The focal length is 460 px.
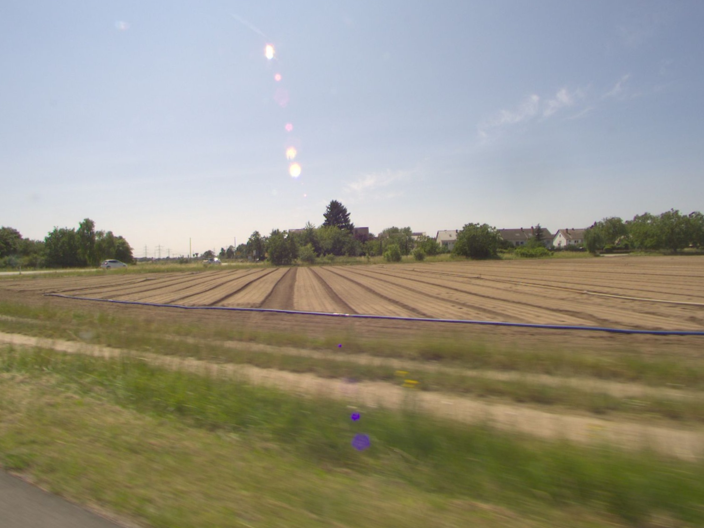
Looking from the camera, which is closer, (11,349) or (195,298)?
(11,349)

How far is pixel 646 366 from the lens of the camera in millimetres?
6548

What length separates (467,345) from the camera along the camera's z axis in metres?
7.63

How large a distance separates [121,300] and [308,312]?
10.1 m

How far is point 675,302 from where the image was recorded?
16.5 meters

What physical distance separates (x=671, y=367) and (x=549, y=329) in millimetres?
4408

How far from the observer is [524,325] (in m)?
11.1

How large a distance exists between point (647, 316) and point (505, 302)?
5.30 meters

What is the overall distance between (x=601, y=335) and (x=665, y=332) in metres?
1.58

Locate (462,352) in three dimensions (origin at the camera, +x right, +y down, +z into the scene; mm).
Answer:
(1784, 1393, 7655)

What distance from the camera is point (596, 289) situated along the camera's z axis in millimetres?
21571

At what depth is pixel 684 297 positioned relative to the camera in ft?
59.0

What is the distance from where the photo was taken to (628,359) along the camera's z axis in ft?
21.9

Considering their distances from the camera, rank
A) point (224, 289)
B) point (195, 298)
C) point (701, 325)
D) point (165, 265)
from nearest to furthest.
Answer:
point (701, 325)
point (195, 298)
point (224, 289)
point (165, 265)

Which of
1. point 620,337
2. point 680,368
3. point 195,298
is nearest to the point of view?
point 680,368

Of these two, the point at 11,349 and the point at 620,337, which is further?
the point at 620,337

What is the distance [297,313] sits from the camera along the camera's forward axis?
14.2m

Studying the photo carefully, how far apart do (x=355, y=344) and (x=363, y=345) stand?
0.16m

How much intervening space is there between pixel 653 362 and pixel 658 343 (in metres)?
3.05

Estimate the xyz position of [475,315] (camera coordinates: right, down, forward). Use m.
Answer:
(3.49, 1.41, 13.37)

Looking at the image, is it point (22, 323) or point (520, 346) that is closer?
point (520, 346)

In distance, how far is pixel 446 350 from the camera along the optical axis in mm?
7757

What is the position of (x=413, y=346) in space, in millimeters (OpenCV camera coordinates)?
(1043, 1371, 8046)
